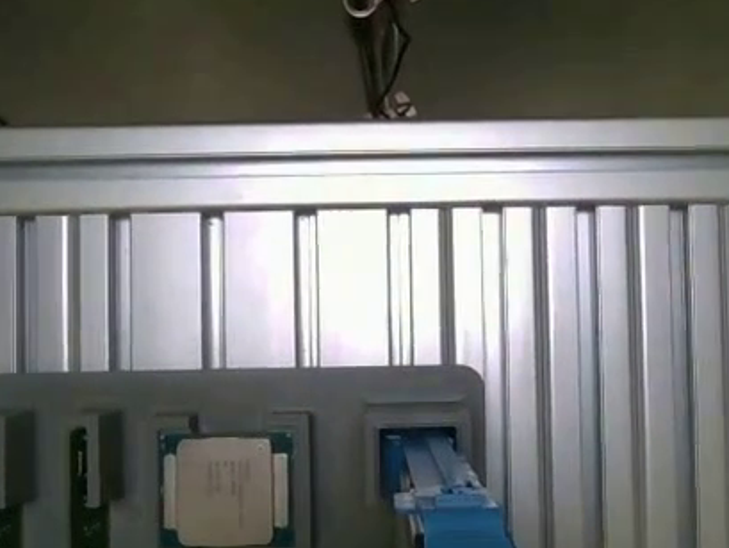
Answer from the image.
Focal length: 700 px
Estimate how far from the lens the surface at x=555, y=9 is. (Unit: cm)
111.7 centimetres

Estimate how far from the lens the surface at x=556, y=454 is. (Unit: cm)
28.5 centimetres

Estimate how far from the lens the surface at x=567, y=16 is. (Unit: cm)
111.5 centimetres

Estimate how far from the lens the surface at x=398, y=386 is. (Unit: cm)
28.3 centimetres

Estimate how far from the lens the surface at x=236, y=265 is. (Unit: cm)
30.0 centimetres

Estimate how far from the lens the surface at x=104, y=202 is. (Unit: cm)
30.5 centimetres

